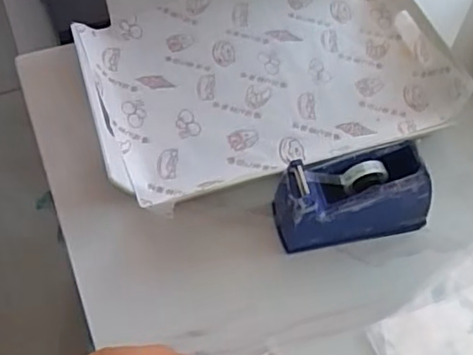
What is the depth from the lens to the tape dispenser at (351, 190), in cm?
53.2
